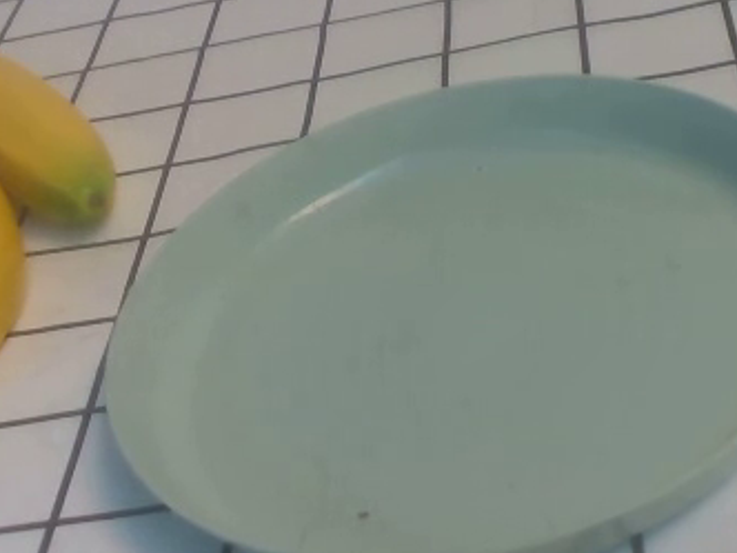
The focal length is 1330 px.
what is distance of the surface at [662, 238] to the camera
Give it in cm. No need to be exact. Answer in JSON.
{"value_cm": 35}
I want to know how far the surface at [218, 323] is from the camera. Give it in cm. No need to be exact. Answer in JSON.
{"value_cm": 37}
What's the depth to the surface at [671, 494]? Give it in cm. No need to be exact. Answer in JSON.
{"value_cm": 27}
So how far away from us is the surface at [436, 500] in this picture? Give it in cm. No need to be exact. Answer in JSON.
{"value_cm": 30}
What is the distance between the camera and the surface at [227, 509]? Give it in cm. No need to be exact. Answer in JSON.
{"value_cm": 31}
